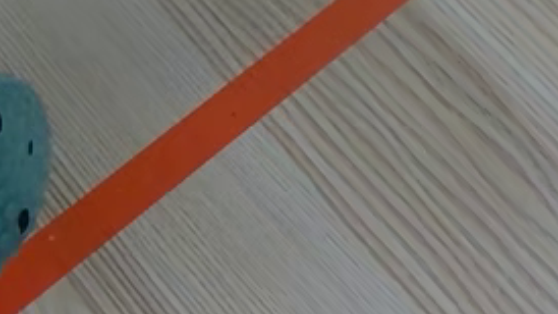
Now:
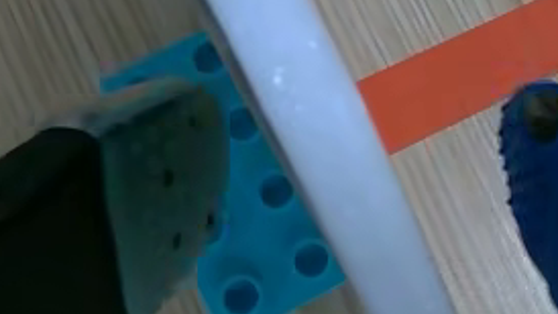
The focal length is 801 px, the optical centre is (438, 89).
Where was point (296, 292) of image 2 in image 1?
out of view
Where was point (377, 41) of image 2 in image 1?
out of view
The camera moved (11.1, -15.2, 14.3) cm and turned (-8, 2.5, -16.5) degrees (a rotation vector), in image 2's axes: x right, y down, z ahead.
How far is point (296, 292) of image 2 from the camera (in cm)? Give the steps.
Match in image 1: out of view, so can't triangulate
Depth by eye ≈ 17.2 cm
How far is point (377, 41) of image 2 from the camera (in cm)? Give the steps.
Match in image 1: out of view, so can't triangulate
Depth by eye ≈ 20.8 cm
